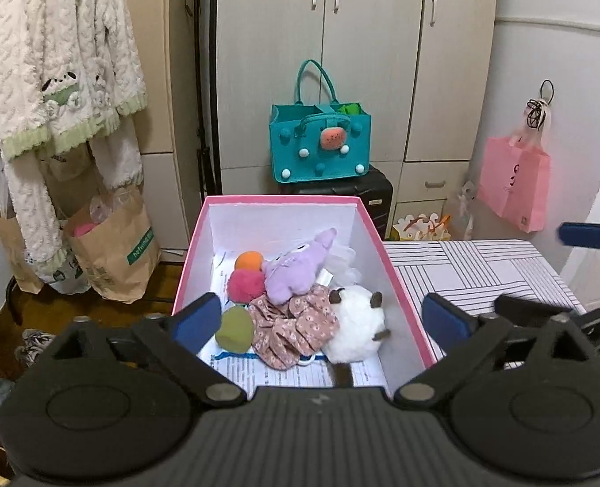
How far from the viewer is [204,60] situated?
1022mm

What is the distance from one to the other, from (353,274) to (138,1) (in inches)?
41.67

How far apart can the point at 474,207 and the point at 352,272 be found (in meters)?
1.032

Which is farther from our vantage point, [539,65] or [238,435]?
[539,65]

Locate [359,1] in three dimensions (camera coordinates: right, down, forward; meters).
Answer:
(0.177, -0.743, 0.807)

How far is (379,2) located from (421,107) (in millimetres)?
411

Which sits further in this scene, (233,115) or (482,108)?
(482,108)

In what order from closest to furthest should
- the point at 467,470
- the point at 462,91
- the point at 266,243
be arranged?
the point at 467,470 → the point at 266,243 → the point at 462,91

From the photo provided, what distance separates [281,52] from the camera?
34.46 inches

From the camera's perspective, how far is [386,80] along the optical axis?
0.980 meters

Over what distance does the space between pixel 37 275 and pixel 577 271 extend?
5.935ft

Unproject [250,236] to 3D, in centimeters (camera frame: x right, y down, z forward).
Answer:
(-6.6, -0.9, 43.8)

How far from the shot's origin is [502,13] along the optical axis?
857 mm

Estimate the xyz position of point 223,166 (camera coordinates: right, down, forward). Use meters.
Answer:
(-0.255, -0.251, 1.060)

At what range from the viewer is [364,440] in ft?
0.152

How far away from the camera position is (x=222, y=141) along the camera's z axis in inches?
39.70

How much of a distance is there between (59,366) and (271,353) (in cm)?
27.5

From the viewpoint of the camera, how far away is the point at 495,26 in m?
0.924

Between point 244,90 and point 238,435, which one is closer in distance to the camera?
point 238,435

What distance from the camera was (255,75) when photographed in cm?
90.4

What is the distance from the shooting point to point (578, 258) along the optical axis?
0.752m

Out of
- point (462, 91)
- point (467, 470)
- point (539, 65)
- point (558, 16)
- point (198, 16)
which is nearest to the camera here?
point (467, 470)

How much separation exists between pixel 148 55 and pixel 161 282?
88.5 centimetres
